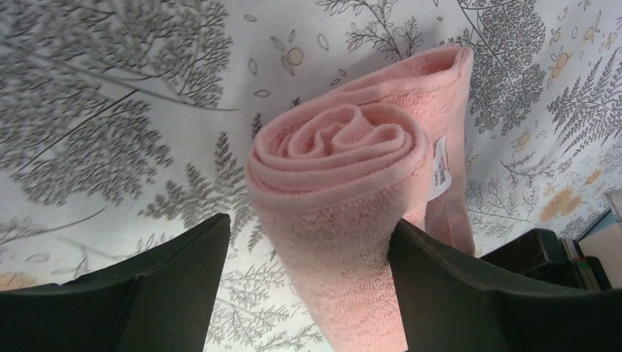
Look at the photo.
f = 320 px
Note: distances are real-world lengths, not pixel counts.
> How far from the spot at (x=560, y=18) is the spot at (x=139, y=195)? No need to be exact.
264 mm
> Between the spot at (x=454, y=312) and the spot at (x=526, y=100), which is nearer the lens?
The spot at (x=454, y=312)
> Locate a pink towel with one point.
(x=344, y=169)
